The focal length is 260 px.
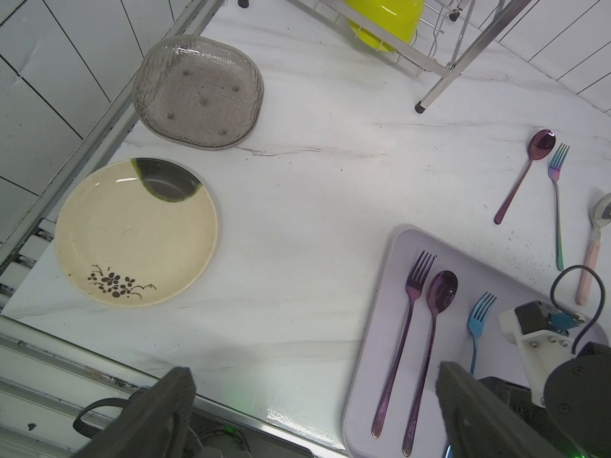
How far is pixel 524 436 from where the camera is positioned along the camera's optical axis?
0.058 m

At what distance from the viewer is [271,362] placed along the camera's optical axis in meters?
0.285

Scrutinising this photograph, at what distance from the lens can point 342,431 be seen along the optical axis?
28.4 centimetres

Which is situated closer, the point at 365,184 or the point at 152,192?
the point at 152,192

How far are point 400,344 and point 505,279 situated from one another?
0.198 meters

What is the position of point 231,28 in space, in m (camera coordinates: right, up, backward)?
(-0.104, 0.264, -0.358)

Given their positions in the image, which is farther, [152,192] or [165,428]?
[152,192]

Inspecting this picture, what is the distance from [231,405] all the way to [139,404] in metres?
0.223

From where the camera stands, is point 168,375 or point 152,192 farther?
point 152,192

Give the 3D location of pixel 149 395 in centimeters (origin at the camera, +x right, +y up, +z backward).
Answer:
(-4.9, -4.9, -7.9)

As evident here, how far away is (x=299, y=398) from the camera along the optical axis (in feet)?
0.935

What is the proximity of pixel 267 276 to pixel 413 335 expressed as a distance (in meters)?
0.201

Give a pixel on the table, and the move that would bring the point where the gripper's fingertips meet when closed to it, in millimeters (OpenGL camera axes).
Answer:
(302, 238), offset (-1, 39, -228)

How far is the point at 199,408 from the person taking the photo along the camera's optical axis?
26.0 centimetres

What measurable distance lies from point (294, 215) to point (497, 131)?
0.391m

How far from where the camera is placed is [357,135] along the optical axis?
0.375 metres

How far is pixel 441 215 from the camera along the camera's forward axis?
0.384 m

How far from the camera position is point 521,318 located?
26.1 centimetres
